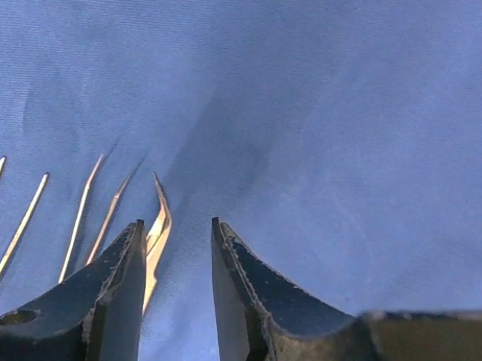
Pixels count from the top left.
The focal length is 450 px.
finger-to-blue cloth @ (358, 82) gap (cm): 8.3
